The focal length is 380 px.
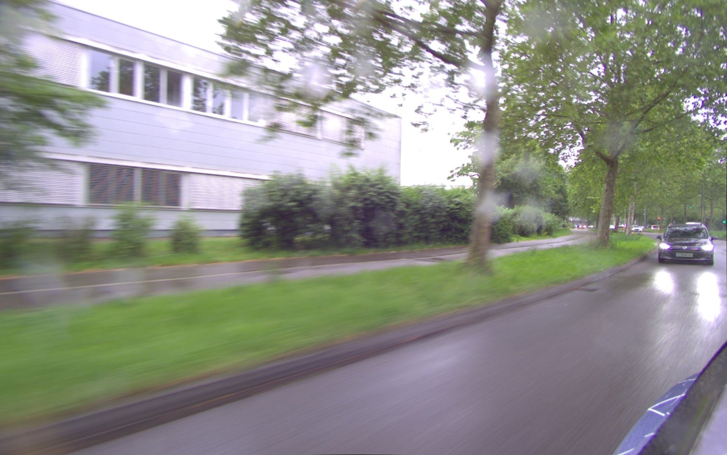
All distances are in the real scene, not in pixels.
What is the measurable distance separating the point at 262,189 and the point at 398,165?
18.2 m

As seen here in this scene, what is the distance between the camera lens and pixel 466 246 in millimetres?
9609

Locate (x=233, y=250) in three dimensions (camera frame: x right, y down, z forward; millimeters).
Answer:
(-4448, 926, 13304)

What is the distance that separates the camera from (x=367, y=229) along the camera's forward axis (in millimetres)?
17498

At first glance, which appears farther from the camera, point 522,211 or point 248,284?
point 522,211

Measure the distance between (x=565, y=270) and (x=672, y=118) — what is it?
1033 centimetres

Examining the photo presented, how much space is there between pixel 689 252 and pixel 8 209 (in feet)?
90.0

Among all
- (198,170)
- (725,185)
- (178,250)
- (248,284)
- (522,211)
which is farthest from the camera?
(725,185)

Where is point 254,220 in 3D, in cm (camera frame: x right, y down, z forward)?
(-382, -8, 1380)

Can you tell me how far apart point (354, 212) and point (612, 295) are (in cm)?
1009

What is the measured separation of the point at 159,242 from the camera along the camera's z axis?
44.5 ft

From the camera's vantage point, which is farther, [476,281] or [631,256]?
[631,256]

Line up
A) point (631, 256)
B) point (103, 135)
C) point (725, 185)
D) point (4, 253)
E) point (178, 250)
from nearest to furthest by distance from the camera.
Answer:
point (4, 253)
point (178, 250)
point (631, 256)
point (103, 135)
point (725, 185)

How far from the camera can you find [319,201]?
47.7 ft

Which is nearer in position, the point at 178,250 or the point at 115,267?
the point at 115,267

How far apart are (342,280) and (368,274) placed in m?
0.92

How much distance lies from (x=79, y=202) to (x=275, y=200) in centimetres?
971

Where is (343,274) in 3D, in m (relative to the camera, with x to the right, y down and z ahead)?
(-0.38, 1.19, 9.15)

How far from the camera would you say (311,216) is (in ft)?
48.2

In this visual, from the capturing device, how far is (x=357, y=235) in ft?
54.4

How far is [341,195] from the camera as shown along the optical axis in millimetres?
15606

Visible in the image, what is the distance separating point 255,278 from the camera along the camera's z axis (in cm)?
897

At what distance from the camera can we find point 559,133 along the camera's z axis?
23.3 meters
